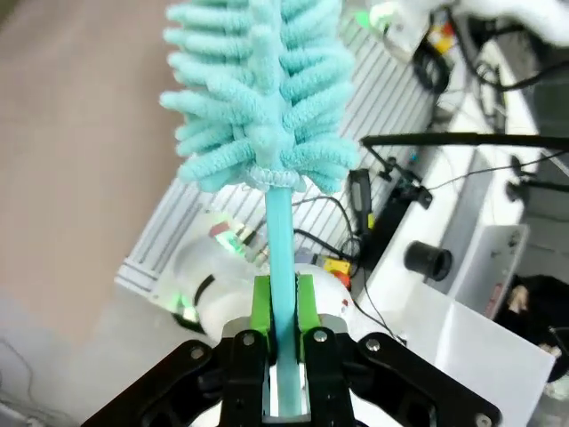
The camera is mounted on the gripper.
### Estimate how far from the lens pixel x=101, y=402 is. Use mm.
about 1291 mm

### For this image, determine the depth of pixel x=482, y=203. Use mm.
about 882 mm

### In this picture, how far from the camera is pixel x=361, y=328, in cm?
about 76 cm

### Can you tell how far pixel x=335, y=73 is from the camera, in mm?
about 101 mm

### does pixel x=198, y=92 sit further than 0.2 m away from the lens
no

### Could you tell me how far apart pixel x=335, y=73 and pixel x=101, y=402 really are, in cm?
about 184 cm

